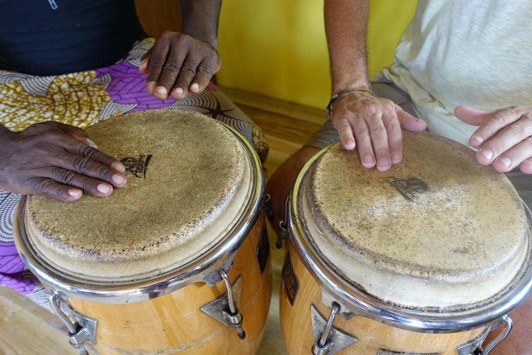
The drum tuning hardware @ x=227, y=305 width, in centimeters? About 5 centimeters
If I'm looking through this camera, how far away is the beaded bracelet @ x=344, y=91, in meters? About 0.76 meters
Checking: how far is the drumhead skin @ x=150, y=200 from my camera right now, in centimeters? About 54 centimeters
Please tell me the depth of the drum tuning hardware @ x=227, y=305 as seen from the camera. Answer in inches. About 22 inches
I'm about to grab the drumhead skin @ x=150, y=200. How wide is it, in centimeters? About 26 centimeters
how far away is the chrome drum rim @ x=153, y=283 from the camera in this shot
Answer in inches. About 20 inches
